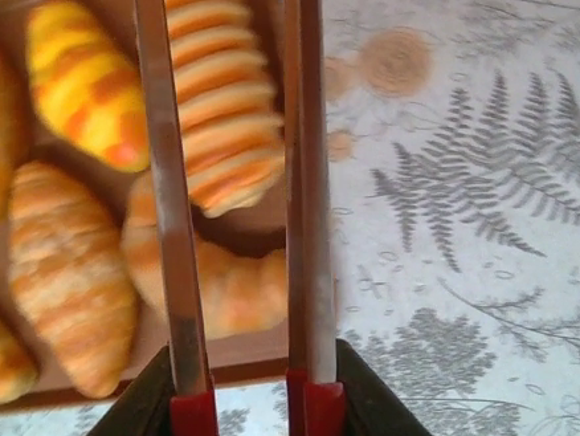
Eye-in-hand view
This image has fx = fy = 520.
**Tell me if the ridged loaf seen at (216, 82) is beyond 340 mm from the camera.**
No.

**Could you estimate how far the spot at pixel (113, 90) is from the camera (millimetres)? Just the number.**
276

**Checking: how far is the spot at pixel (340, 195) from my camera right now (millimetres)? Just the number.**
296

